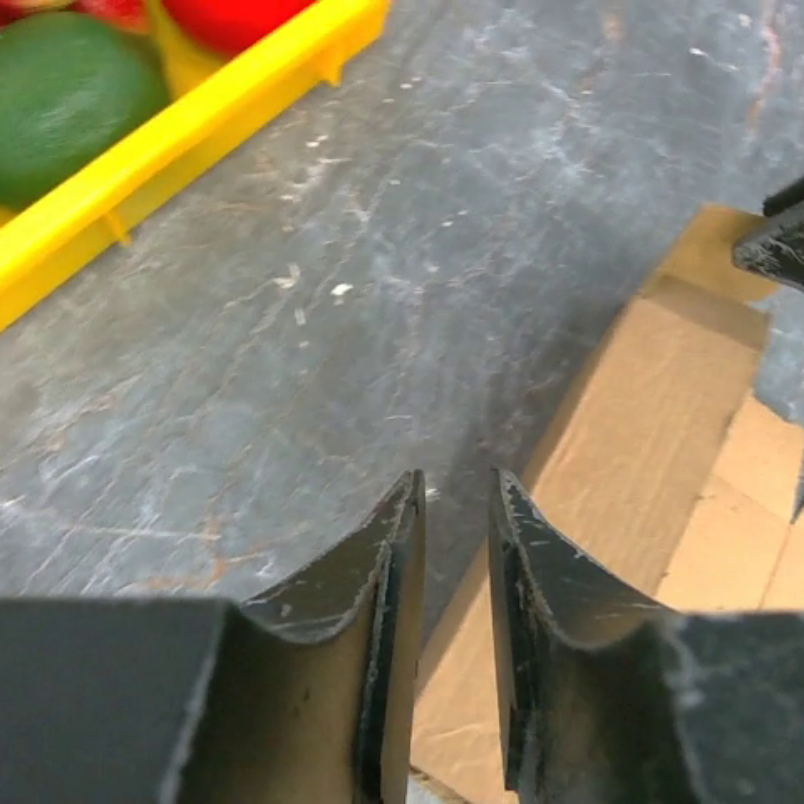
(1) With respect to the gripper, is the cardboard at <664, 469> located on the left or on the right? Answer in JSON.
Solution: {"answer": "right"}
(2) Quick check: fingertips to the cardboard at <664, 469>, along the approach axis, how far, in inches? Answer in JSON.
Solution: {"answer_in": 1.7}
